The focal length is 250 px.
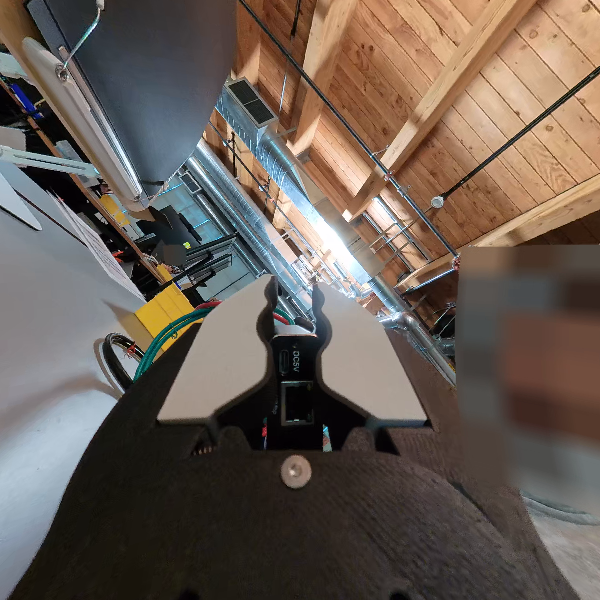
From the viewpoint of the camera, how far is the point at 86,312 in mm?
321

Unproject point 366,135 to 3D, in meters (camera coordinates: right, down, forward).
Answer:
(0.763, -1.894, 2.892)

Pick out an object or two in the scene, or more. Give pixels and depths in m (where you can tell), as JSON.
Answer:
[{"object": "small black network switch", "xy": [293, 373], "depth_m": 0.123}, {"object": "wooden ceiling", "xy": [422, 97]}, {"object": "yellow plastic bin", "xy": [162, 308], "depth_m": 0.551}]

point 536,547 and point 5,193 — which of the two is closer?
point 536,547

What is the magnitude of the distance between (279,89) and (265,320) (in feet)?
14.77

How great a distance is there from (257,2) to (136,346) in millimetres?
4292

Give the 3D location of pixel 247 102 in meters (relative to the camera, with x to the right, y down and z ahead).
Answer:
(-0.624, -2.341, 2.981)

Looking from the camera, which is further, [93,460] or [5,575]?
[5,575]

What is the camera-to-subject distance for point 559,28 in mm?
1528

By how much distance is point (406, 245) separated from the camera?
10.443 ft

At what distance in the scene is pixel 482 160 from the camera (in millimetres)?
2205

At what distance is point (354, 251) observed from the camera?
10.036 feet

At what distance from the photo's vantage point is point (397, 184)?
7.550 ft

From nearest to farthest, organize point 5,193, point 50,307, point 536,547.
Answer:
1. point 536,547
2. point 50,307
3. point 5,193

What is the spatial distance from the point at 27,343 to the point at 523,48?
282.2 centimetres

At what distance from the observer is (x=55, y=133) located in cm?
225.8

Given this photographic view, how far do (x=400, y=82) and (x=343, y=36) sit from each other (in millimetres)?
761

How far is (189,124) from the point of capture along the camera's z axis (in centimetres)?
46.9
